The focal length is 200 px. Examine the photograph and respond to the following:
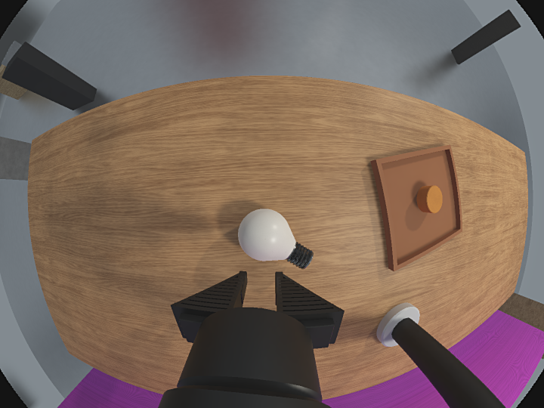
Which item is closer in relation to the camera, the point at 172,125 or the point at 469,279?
the point at 172,125

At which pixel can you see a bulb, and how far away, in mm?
(271, 239), 193 mm

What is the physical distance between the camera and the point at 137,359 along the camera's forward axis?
24.6 cm

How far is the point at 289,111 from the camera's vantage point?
248 mm

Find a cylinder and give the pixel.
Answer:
(429, 199)

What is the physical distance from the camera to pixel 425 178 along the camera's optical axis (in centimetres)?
25.9

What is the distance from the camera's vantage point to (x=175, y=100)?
0.238 m

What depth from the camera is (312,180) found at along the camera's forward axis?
25.2 centimetres

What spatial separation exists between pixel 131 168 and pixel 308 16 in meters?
1.453

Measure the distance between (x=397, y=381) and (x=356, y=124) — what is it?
709 mm

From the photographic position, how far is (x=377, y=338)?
0.880ft

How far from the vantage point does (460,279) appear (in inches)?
10.94

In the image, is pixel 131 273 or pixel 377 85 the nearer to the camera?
pixel 131 273

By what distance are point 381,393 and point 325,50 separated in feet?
5.176

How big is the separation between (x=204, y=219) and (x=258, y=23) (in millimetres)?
1315

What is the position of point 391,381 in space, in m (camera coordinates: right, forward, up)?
(0.364, 0.347, -0.539)

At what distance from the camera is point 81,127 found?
0.227 m

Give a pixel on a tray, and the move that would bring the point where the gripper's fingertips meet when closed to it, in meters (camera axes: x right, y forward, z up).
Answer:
(406, 210), offset (0.217, 0.105, 0.050)

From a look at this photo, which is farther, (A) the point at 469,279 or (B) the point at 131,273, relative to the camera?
(A) the point at 469,279

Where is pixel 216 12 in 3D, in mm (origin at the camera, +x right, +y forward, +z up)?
(-378, 857, 1304)
